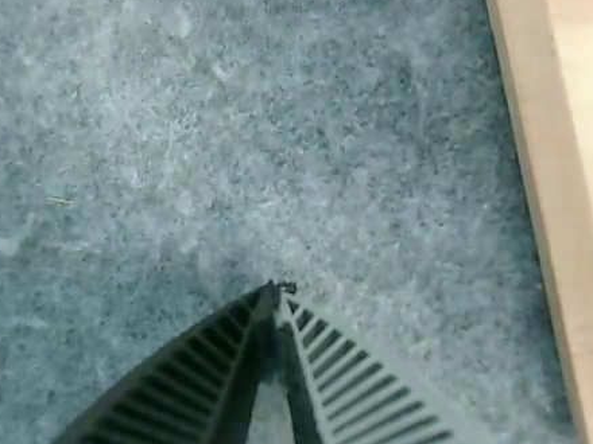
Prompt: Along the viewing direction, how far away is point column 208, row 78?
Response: Around 14.2 cm.

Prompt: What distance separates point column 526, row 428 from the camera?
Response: 12.7 cm or so.

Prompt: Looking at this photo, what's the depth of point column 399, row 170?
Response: Somewhere near 13.4 cm.

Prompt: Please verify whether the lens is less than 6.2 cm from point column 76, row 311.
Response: nope

